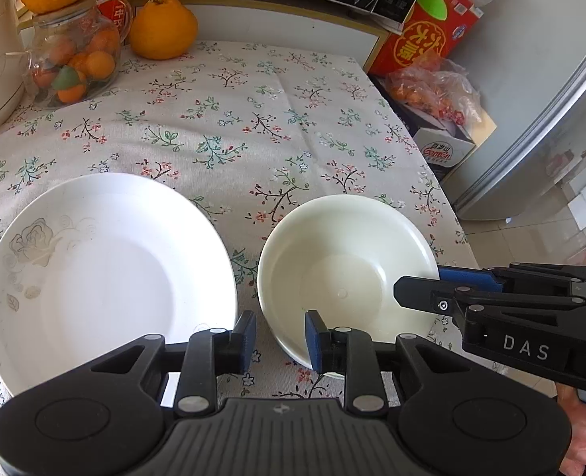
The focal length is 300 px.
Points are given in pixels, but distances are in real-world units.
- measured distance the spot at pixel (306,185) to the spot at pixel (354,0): 372 millimetres
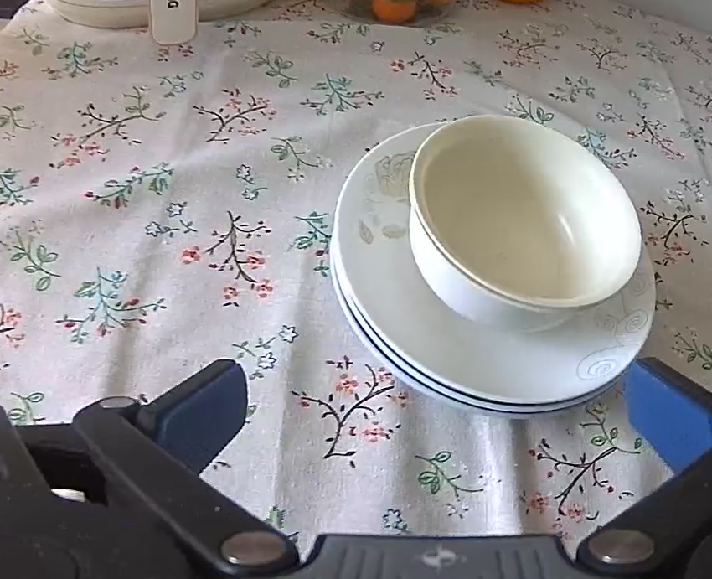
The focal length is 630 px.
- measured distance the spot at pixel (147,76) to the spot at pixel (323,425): 278 millimetres
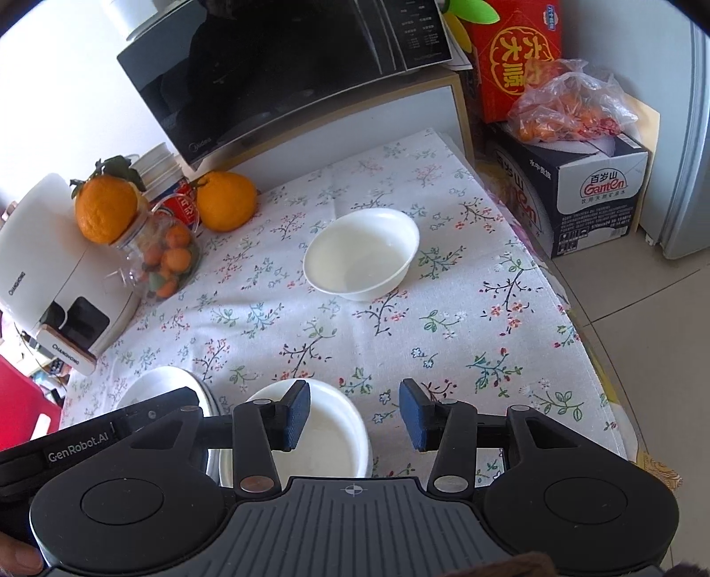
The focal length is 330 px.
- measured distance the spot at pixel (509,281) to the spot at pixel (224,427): 272 millimetres
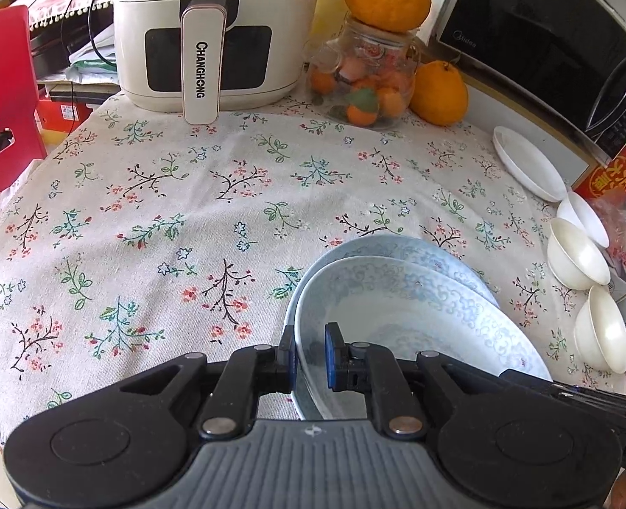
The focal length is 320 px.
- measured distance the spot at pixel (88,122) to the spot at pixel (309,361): 356 millimetres
